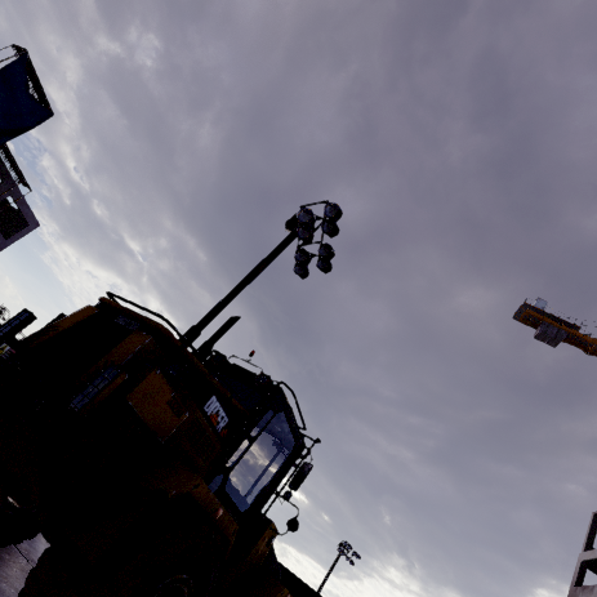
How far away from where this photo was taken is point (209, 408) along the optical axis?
17.2ft

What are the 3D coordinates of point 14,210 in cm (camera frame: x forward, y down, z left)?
(3370, -742, 2441)

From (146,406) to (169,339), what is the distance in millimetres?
814

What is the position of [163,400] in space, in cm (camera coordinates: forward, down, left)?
(403, 105, 140)

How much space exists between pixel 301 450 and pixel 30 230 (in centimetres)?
3445

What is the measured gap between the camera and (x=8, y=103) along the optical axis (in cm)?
2548

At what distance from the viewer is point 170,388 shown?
408 cm

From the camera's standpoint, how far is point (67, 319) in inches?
180

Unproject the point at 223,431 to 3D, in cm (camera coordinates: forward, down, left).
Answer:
(560, 189, 107)

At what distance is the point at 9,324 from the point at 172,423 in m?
2.15

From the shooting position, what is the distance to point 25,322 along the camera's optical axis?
440 centimetres

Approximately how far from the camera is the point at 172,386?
4.51 meters

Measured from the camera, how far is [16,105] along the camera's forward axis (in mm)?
25921

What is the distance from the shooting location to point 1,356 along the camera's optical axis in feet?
13.3

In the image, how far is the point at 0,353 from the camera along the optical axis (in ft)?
13.4
